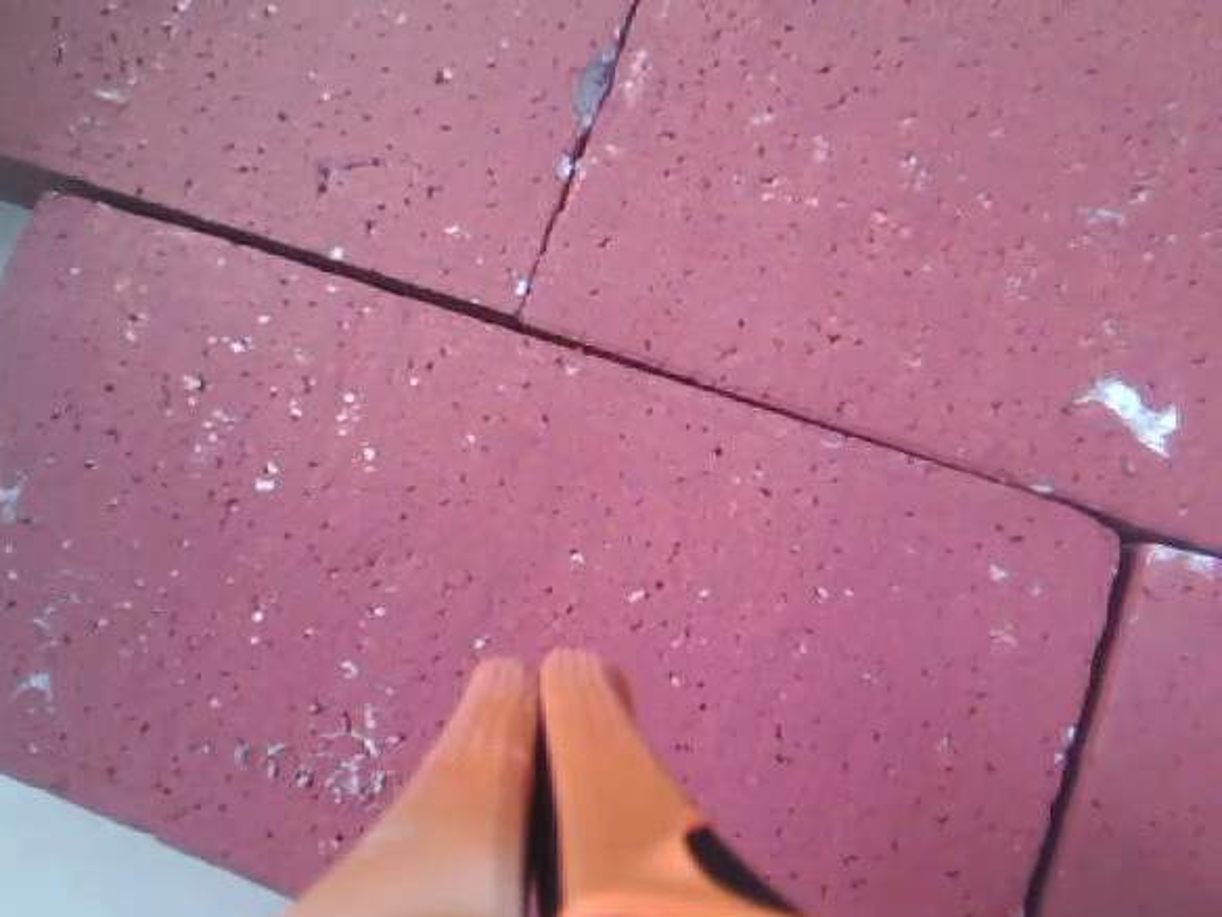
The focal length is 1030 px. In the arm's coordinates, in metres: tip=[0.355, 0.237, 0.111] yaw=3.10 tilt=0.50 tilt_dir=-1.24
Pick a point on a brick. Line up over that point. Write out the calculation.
Brick: at (243, 493)
Where the gripper would land: (617, 672)
Offset right in the image ≈ -0.077 m
Offset up in the image ≈ 0.034 m
Image right, in the arm's axes = (cos(yaw), sin(yaw)) = (cos(3.10), sin(3.10)) = (-0.999, 0.042)
Image up, in the arm's axes = (-sin(yaw), cos(yaw)) = (-0.042, -0.999)
Move = offset right × image right + offset up × image up = -0.077 × (-0.999, 0.042) + 0.034 × (-0.042, -0.999) = (0.075, -0.037) m
Target = tip + move = (0.355, 0.237) + (0.075, -0.037) = (0.430, 0.200) m
Length of the move = √(0.075² + (-0.037)²) = 0.084 m
Lined up before the move (within 0.02 m)? 0.084 ≥ 0.02, so no
